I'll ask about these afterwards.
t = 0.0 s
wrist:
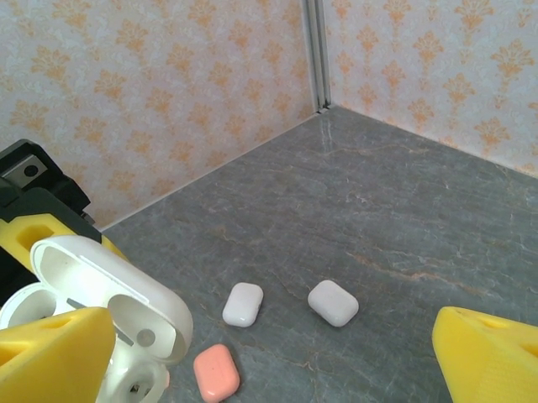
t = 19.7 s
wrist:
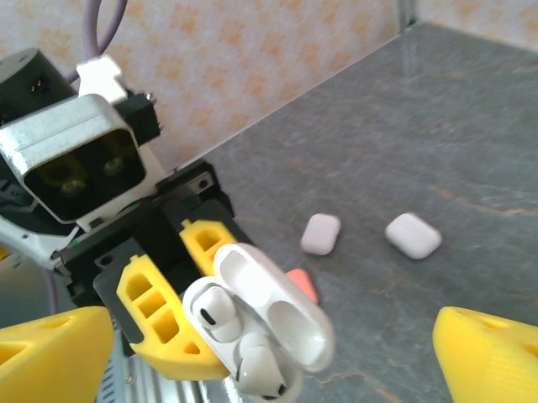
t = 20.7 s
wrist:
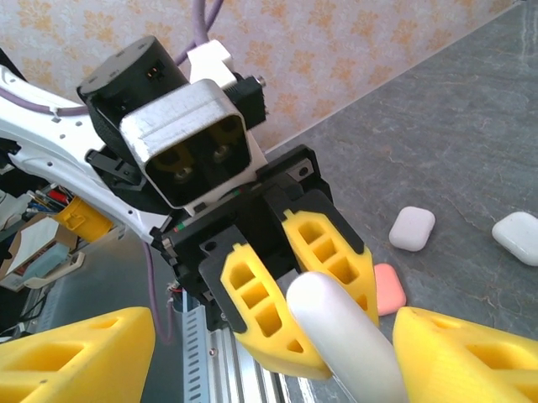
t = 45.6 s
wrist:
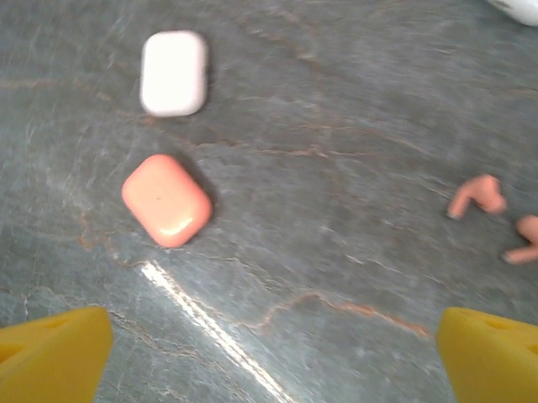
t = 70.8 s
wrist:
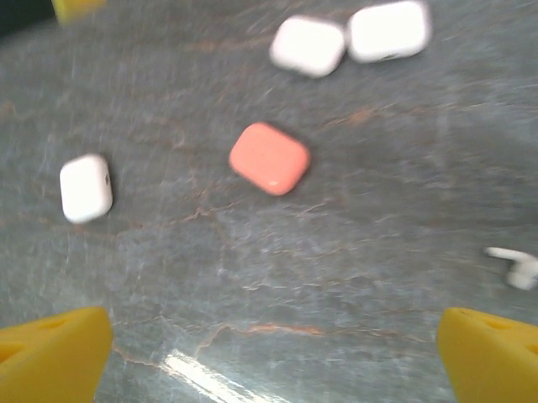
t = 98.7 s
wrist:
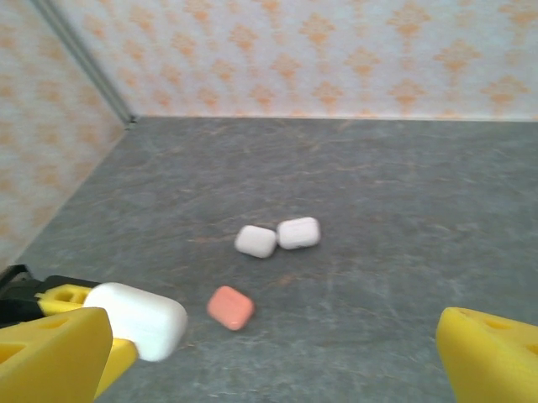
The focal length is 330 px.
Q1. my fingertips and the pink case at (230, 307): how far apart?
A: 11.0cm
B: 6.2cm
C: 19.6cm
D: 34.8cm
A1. D

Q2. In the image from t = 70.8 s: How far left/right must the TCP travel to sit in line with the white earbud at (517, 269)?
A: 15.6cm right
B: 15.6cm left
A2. A

